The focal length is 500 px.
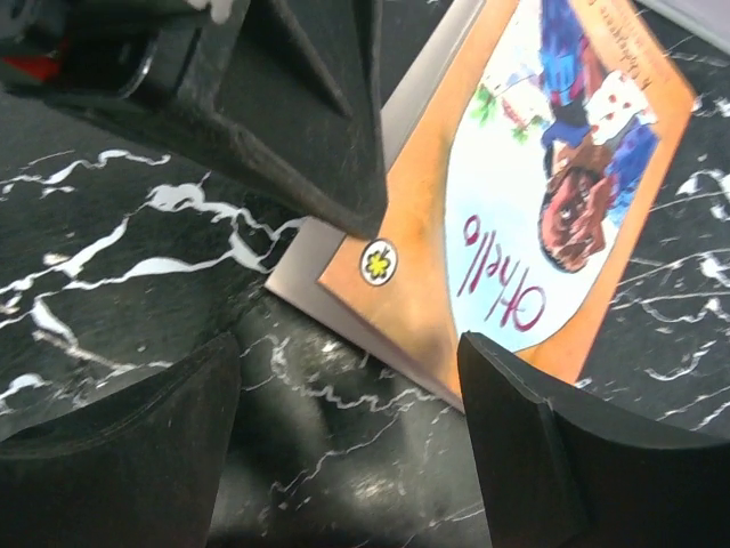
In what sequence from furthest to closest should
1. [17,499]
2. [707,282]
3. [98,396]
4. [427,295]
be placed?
[707,282] > [98,396] > [427,295] > [17,499]

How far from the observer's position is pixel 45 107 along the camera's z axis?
0.189 metres

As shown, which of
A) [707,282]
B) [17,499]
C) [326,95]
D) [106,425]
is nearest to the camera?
[17,499]

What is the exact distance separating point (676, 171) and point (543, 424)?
0.724 feet

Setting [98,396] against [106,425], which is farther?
[98,396]

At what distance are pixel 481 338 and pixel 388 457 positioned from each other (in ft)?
0.274

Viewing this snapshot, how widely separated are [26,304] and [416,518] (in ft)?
0.549

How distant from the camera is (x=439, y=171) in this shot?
0.505 ft

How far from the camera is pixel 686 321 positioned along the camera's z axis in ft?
0.768

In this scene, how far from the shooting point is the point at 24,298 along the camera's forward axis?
17.6cm

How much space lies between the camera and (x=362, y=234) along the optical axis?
0.131m

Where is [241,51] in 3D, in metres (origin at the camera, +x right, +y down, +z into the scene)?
(-0.021, -0.038, 0.084)

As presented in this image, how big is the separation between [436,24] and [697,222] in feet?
0.524

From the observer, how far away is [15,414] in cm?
16.9

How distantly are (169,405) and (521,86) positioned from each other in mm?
155

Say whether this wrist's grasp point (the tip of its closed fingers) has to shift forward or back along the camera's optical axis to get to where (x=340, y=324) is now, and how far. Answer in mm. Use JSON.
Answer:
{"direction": "forward", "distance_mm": 43}

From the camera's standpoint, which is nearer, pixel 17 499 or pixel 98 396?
pixel 17 499

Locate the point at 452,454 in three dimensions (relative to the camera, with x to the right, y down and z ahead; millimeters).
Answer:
(35, 73, 200)

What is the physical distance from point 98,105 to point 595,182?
0.630ft

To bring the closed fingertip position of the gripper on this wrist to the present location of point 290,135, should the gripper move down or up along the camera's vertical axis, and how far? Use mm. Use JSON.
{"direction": "up", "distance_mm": 47}

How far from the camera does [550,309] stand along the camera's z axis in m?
0.195

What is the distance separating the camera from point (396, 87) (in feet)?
0.725

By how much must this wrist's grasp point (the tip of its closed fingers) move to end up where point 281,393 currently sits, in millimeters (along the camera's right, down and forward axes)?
(-22, 27, 41)

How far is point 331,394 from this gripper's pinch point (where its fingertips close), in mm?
53

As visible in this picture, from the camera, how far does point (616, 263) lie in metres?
0.219

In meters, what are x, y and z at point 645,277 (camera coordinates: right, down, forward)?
(0.132, 0.002, 0.233)

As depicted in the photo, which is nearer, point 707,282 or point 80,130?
point 80,130
